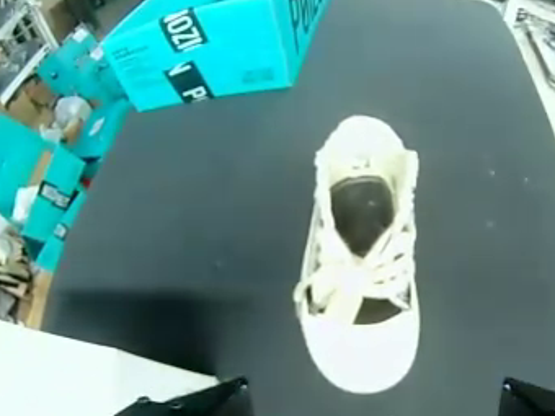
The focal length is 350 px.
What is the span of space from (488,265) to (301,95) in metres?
0.336

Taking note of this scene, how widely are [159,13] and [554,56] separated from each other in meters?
1.989

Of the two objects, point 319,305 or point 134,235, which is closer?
point 319,305

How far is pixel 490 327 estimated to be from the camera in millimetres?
248

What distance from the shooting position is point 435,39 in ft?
1.657

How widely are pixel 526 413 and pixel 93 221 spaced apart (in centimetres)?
52.2

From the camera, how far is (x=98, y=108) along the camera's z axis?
1833 mm

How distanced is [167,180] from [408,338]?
35.8 centimetres

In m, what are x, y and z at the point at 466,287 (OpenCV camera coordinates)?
(0.170, 0.071, 0.274)

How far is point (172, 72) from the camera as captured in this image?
0.487 metres

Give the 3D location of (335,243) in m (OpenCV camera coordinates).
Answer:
(0.042, 0.026, 0.246)

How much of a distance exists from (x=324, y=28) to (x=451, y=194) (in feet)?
1.391

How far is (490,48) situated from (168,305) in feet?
2.035

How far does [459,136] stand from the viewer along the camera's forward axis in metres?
0.373

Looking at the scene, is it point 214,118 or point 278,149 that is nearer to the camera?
point 278,149

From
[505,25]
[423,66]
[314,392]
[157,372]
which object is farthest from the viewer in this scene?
[505,25]

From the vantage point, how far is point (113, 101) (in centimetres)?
178.6

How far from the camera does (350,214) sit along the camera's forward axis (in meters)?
0.264

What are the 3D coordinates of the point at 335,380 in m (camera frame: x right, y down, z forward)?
(0.040, 0.132, 0.238)

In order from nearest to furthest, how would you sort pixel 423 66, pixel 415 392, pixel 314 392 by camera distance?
pixel 415 392, pixel 314 392, pixel 423 66

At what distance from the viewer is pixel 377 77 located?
1.527 feet

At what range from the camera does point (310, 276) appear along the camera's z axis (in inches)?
9.82

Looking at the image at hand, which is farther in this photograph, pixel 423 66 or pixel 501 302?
pixel 423 66
